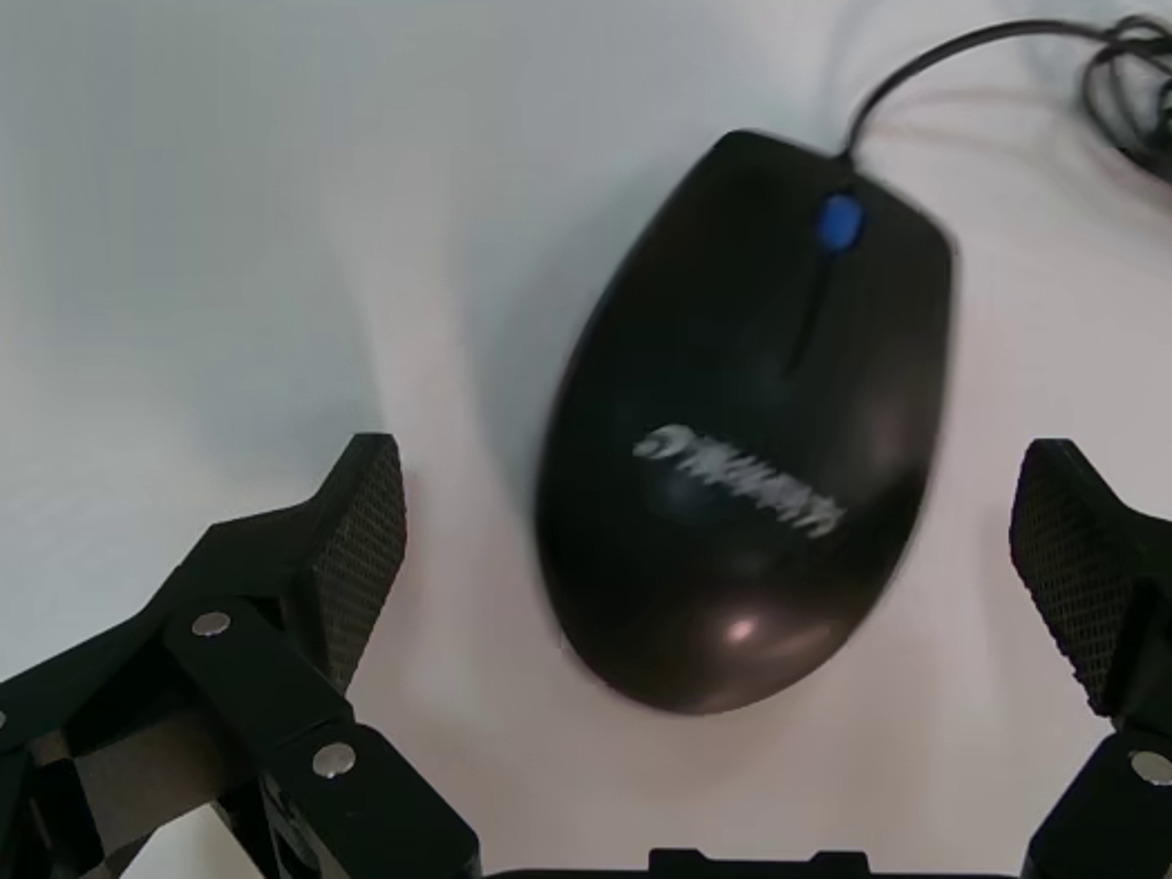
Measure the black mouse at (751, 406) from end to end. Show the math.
Real size ≈ 9.5 cm
Edge pixels: (659, 708), (829, 156)
Size in the image = √((829 - 659)² + (708 - 156)²) = 578 px
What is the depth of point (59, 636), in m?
0.135
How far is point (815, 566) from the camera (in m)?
0.137
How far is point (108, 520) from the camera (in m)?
0.142
